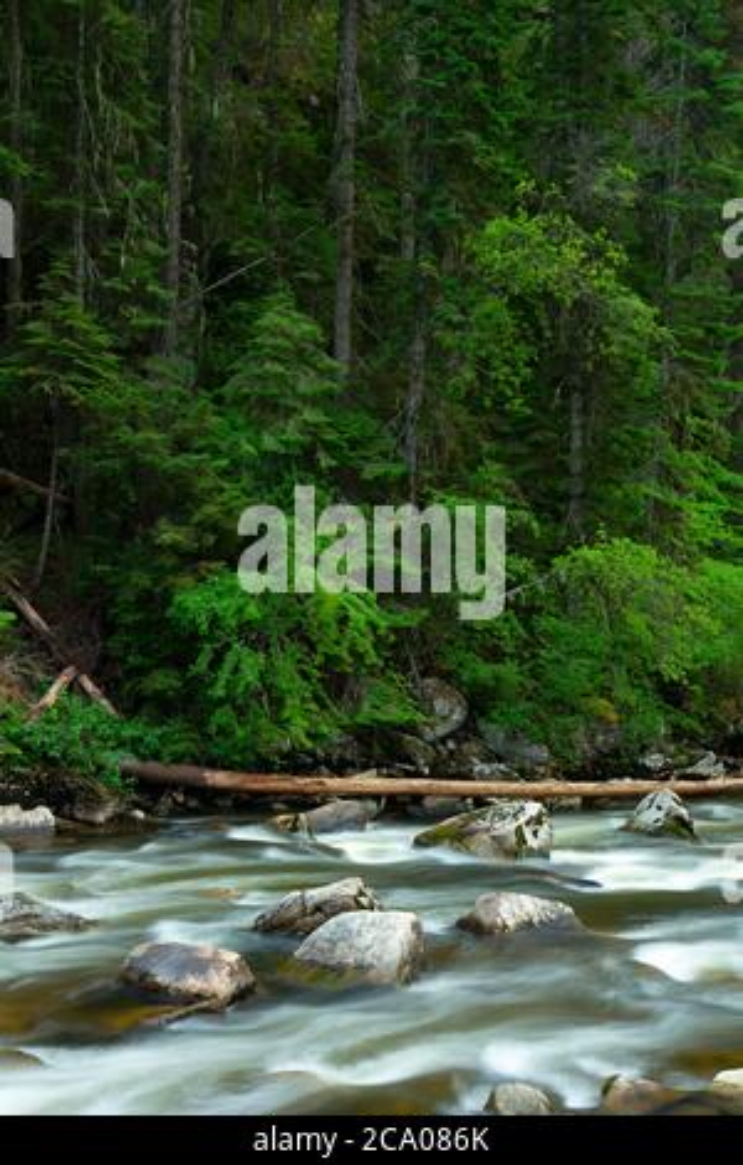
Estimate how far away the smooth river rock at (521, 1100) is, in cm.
578.5
